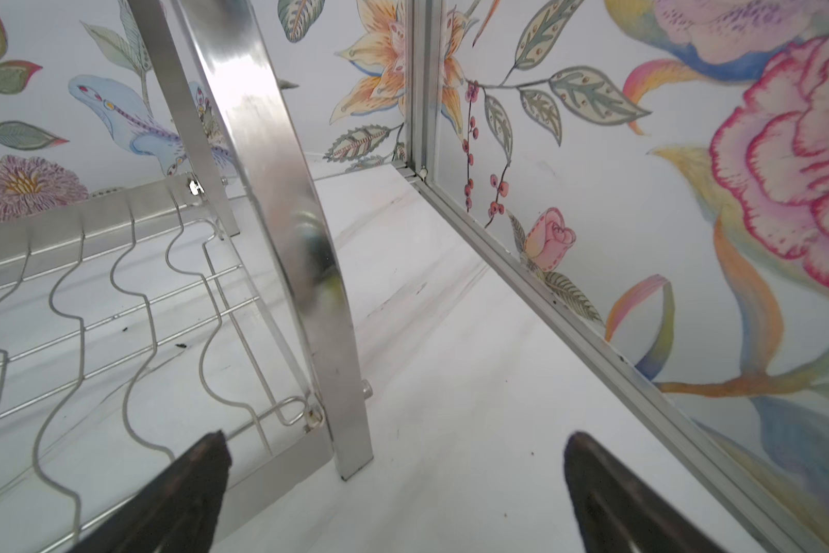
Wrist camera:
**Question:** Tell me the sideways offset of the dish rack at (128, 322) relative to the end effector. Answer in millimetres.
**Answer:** About 208 millimetres to the left.

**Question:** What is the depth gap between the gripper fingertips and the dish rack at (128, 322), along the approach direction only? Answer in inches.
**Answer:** Still 6.5 inches.

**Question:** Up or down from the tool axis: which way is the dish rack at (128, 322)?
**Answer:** Go down.

